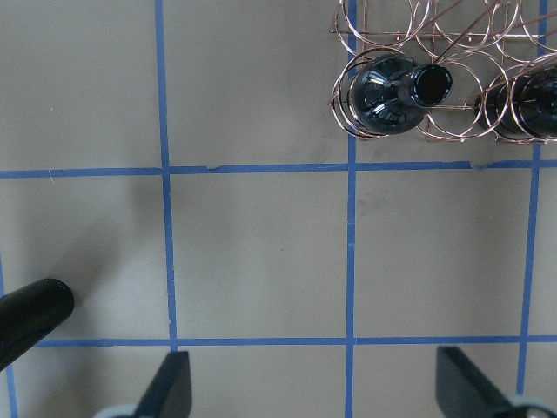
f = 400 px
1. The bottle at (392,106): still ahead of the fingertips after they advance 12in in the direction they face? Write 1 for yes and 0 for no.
0
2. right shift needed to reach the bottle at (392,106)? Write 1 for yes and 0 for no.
1
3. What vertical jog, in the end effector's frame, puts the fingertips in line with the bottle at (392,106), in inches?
4.9in up
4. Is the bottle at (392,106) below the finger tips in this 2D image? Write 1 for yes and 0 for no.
0
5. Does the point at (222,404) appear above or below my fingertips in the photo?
below
